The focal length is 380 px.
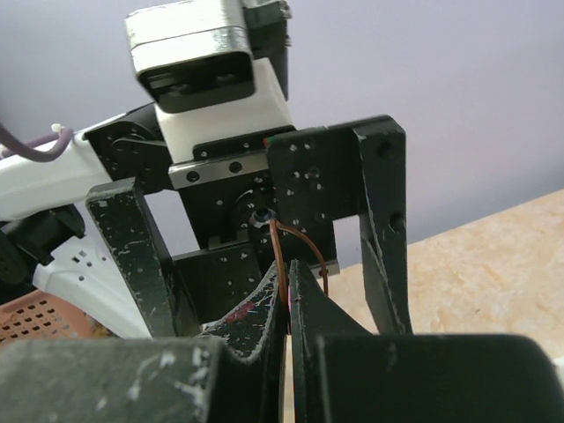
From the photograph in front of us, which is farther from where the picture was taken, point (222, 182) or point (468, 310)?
point (468, 310)

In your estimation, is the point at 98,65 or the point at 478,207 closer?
the point at 98,65

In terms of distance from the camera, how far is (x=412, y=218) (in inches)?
30.00

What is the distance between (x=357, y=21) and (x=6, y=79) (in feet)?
1.808

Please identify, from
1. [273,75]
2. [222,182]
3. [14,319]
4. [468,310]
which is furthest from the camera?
[14,319]

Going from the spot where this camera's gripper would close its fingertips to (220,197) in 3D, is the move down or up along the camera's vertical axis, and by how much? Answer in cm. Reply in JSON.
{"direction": "up", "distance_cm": 2.8}

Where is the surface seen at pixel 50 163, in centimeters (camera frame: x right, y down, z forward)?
(-19.8, -4.1, 33.5)

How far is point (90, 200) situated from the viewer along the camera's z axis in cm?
15.7

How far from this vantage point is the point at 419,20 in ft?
2.015

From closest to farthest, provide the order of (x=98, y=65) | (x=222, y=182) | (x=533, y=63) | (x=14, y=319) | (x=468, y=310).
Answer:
(x=222, y=182)
(x=468, y=310)
(x=98, y=65)
(x=533, y=63)
(x=14, y=319)

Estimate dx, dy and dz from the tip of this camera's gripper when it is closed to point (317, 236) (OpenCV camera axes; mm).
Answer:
(15, -8, 54)

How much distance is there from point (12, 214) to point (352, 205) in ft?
1.175

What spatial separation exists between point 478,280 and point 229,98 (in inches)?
22.27

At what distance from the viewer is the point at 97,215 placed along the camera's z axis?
0.159 meters

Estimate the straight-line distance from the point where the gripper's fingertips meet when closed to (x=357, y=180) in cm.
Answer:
5.3

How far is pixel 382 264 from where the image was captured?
0.540ft

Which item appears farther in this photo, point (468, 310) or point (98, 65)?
point (98, 65)

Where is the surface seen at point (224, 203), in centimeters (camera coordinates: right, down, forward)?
(-2.9, -0.4, 19.3)

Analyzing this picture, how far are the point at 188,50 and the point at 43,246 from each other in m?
0.361

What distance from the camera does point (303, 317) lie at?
8.9 centimetres

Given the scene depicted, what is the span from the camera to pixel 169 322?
0.167 meters

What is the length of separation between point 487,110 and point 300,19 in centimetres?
38.0

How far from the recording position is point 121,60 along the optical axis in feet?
1.959

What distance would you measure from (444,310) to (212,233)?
479mm

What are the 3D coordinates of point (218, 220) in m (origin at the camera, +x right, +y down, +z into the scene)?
(-0.032, 0.005, 0.197)

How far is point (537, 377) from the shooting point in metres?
0.030

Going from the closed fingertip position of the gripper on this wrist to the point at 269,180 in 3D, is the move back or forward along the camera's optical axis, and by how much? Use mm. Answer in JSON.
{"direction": "forward", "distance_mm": 41}
